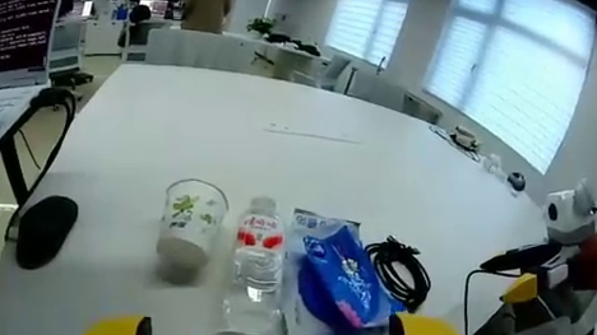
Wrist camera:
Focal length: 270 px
Question: Measure the straight-line distance from the white paper cup @ (195, 206) to the black mouse @ (46, 223). (Unit: m) Reply in plain English.
Answer: The direct distance between the white paper cup @ (195, 206) and the black mouse @ (46, 223) works out to 0.177 metres.

Question: Estimate the white paper cup's real width, not how big it looks in the image. (Unit: m) Reply in plain English.
Answer: The estimated width of the white paper cup is 0.056 metres.

